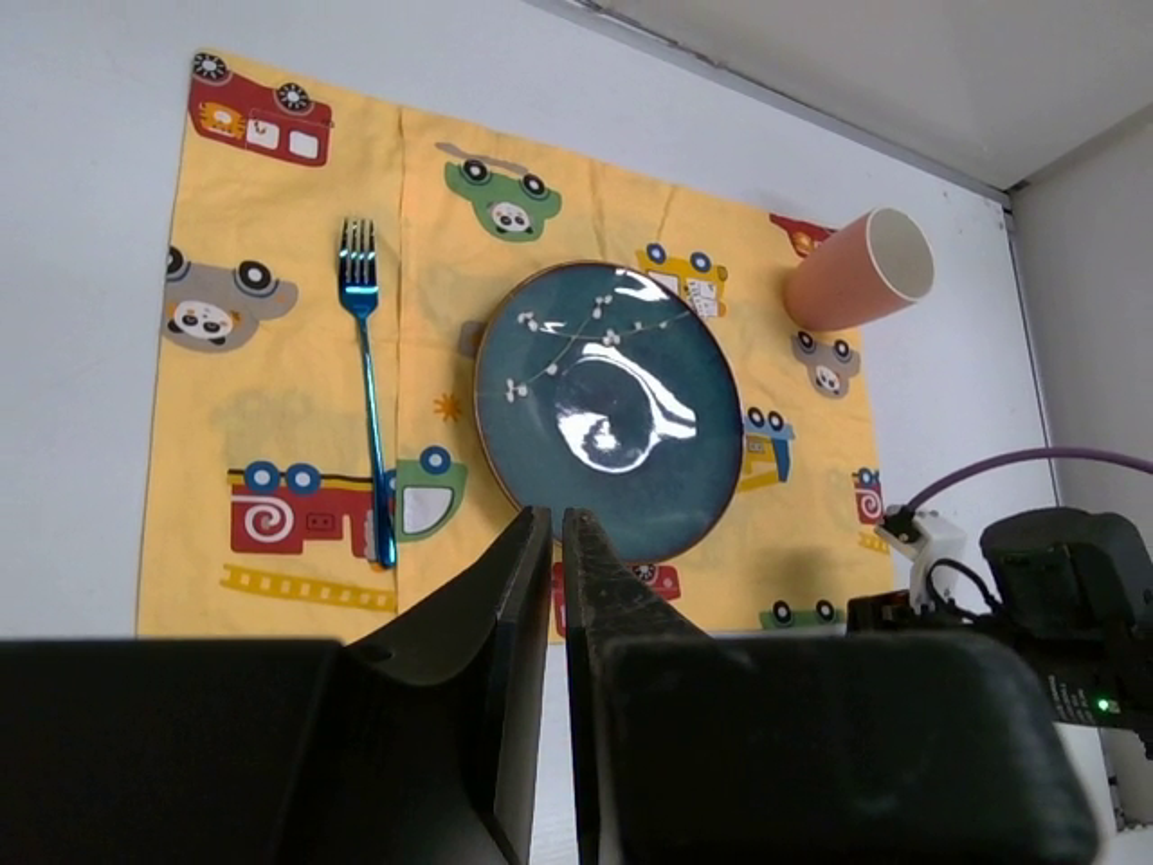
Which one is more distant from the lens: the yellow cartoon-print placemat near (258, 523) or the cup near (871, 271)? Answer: The cup.
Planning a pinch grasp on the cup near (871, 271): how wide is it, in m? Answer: Roughly 0.078 meters.
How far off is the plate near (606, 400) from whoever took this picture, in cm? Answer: Roughly 49.9 centimeters.
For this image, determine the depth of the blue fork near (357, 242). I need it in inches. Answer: Roughly 17.4 inches.
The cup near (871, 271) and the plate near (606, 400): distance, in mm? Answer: Roughly 232 millimeters.
